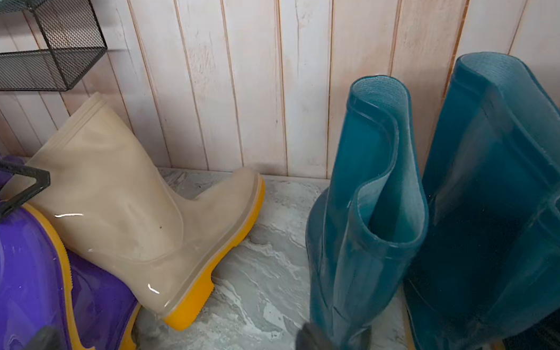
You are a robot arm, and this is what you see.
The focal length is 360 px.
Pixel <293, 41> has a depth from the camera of 51.3 cm.
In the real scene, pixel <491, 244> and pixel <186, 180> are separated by 46.8 cm, point to point.
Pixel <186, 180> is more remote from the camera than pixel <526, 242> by 38.7 cm.
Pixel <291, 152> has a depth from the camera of 63.7 cm.
